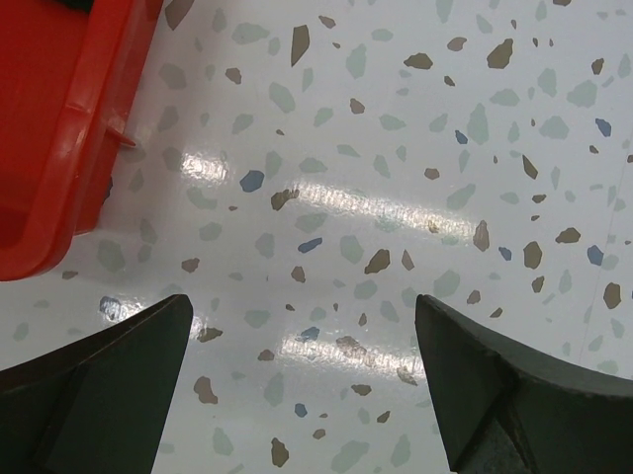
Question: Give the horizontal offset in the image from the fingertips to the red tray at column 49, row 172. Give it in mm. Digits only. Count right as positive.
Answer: -100

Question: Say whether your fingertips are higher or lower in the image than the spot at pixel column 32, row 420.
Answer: higher

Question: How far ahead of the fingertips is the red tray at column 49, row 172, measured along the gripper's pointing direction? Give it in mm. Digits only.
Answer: 41

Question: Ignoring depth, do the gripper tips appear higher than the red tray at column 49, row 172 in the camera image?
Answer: no

